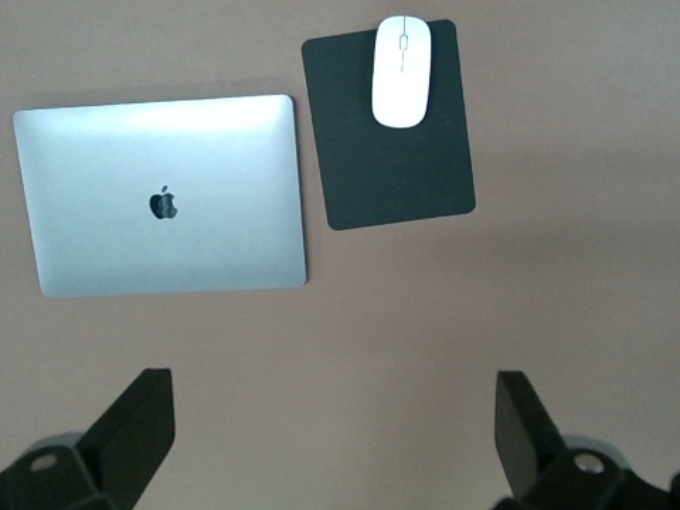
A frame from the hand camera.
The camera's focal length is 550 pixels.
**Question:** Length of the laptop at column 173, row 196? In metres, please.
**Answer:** 0.306 metres

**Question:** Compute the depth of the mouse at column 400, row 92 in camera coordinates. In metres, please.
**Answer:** 0.559 metres

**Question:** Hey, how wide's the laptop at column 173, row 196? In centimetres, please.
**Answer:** 21.2 centimetres

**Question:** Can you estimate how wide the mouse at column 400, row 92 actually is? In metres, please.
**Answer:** 0.056 metres

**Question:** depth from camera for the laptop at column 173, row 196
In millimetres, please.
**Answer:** 601 millimetres

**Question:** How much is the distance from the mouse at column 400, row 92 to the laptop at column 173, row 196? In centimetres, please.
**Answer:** 27.1 centimetres

